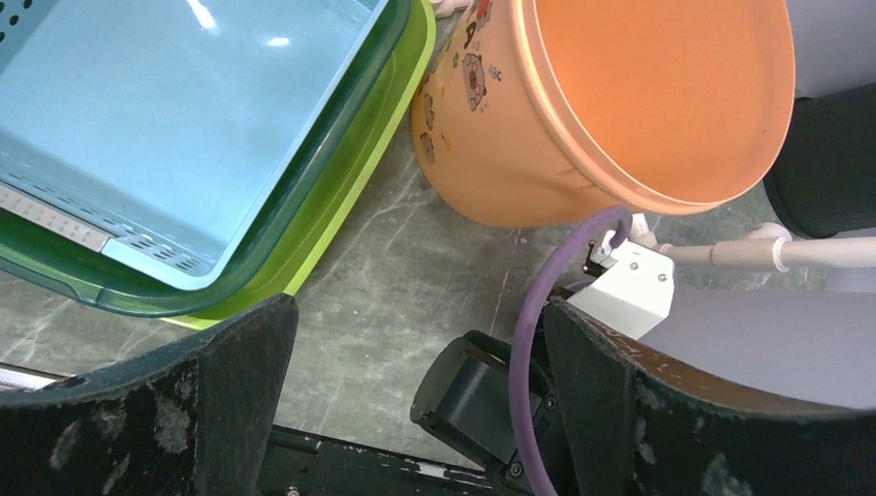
> Facing the same way as the lens, would the large container near (x=40, y=257) be off to your left or right?
left
> If air were blown at the large container near (x=40, y=257) from the photo's middle outward, which way would the large container near (x=40, y=257) be pushed, left or right?
left
